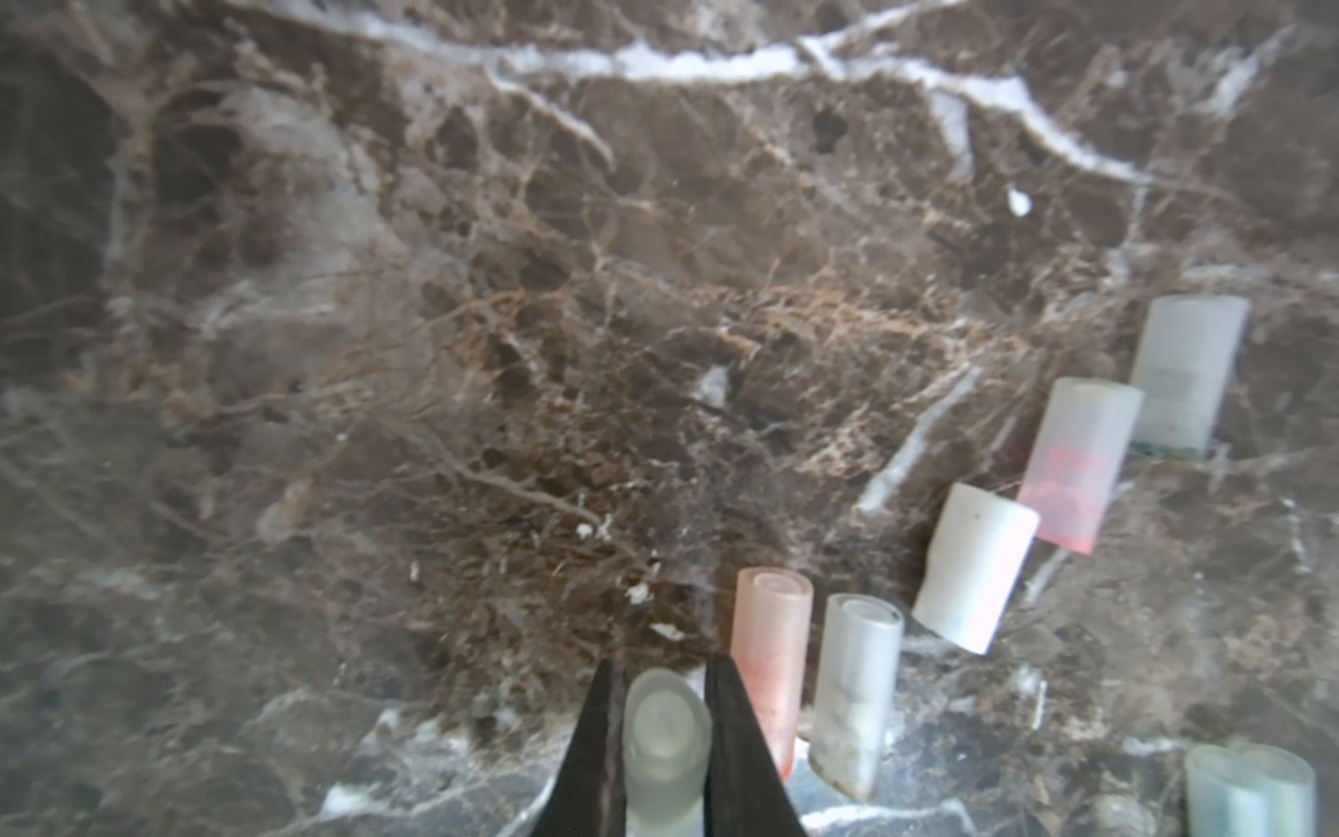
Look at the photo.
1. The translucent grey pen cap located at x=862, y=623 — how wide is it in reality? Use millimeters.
around 16 mm
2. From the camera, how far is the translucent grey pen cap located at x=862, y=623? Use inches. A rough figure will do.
around 4 in
